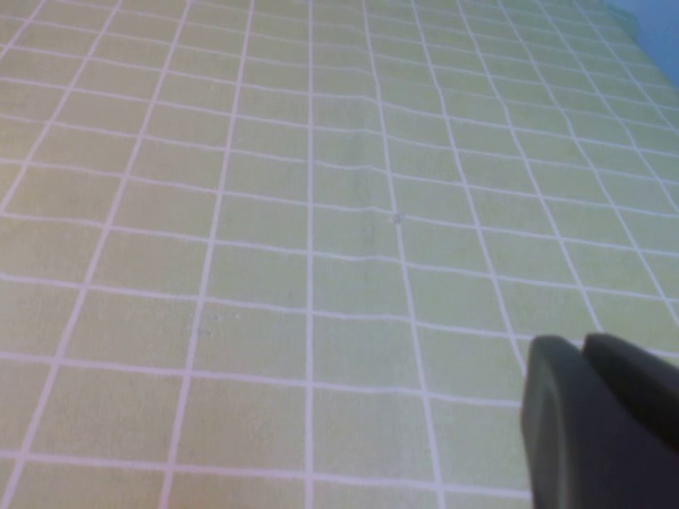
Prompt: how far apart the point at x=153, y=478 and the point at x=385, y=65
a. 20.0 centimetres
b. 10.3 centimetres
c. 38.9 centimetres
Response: c

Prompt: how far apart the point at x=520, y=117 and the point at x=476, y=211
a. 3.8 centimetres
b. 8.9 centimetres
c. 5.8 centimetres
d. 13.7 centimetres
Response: d

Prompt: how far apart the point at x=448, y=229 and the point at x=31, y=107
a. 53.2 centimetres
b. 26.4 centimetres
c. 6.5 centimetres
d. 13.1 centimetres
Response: b

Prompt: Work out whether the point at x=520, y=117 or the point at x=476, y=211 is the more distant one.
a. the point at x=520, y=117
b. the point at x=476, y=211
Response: a

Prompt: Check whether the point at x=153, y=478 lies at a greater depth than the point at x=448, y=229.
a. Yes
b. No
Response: b

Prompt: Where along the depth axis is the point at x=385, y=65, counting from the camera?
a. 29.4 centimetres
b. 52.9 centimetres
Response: b

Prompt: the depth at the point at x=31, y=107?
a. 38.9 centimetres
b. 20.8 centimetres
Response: a

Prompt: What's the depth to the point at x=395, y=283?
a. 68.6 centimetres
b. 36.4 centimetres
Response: b

